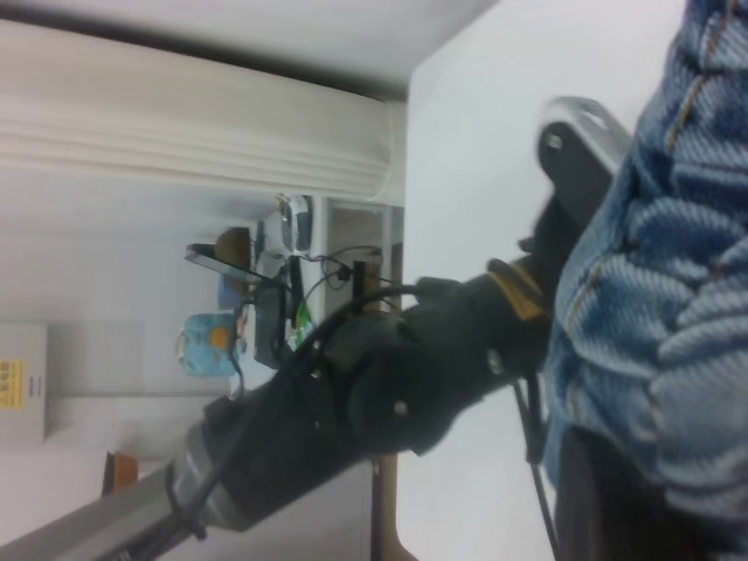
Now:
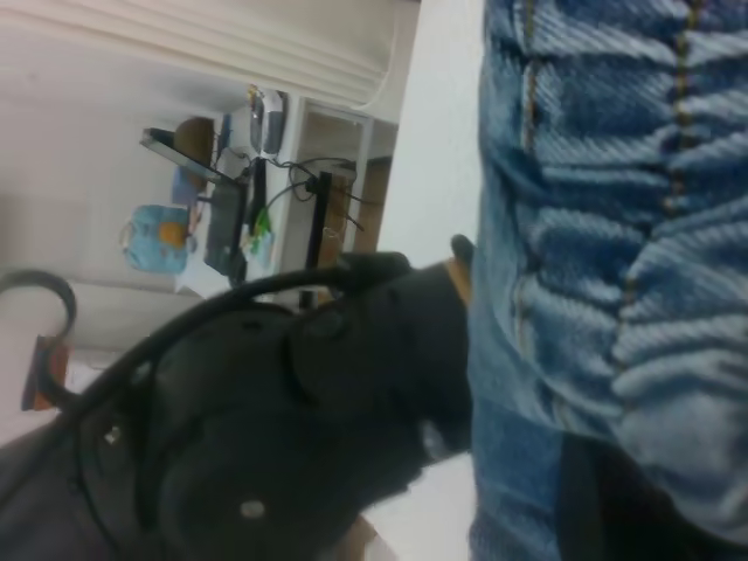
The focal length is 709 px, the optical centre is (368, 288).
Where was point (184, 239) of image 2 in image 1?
[233, 341]
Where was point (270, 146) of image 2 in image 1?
[301, 244]
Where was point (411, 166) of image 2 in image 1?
[417, 242]
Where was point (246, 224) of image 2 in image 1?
[288, 319]
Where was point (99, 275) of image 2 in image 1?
[159, 387]
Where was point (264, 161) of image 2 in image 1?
[298, 258]
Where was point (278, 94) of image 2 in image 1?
[303, 196]
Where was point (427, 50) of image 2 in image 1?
[416, 144]
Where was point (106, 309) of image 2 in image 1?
[168, 419]
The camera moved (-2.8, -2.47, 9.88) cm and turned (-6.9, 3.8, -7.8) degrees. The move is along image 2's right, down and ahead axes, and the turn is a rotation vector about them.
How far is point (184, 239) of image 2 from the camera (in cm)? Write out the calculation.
Same point in image 1: (233, 341)
Lens distortion: small
Without the rotation = (233, 341) rotated by (6.9, -3.8, 7.8) degrees = (183, 234)
Disparity in y = 234 - 239 = -5 px, too small to triangulate
Estimated depth ≈ 264.6 cm
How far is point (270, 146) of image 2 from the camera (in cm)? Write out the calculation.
Same point in image 1: (301, 244)
Lens distortion: small
Without the rotation = (301, 244) rotated by (6.9, -3.8, 7.8) degrees = (265, 145)
Disparity in x = 265 - 270 = -5 px, too small to triangulate
Estimated depth ≈ 165.9 cm
